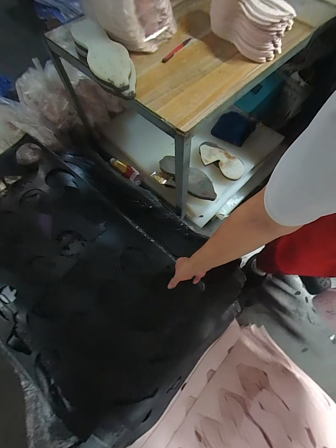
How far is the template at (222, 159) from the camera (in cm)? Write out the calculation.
Edges: (199, 147), (243, 174)
Physical size: about 22.0 cm
Apparent size = sqrt((243 - 199)^2 + (174 - 147)^2) = 52 px
Focal length: about 210 px
Distance = focal length * physical size / apparent size = 210 * 22.0 / 52 = 88.8 cm
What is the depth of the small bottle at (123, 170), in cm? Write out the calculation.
Edges: (110, 160), (141, 180)
Physical size: about 16.7 cm
Apparent size = sqrt((141 - 110)^2 + (180 - 160)^2) = 37 px
Distance = focal length * physical size / apparent size = 210 * 16.7 / 37 = 94.8 cm
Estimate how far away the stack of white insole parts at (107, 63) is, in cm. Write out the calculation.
Edges: (74, 22), (134, 96)
Physical size: about 24.4 cm
Apparent size = sqrt((134 - 74)^2 + (96 - 22)^2) = 95 px
Distance = focal length * physical size / apparent size = 210 * 24.4 / 95 = 53.9 cm
